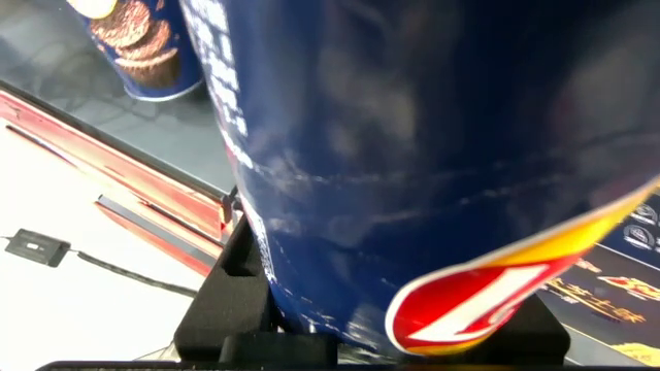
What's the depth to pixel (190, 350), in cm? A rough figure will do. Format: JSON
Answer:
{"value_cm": 7}
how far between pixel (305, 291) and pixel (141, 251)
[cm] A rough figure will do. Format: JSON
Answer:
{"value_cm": 131}
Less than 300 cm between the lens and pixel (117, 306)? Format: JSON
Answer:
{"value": true}
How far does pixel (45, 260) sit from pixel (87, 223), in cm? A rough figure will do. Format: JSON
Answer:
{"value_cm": 17}
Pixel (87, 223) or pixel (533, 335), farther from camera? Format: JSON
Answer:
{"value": "pixel (87, 223)"}
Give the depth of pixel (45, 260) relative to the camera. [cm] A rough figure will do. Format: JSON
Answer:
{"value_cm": 114}
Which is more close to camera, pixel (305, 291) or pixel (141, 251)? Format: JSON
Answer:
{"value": "pixel (305, 291)"}
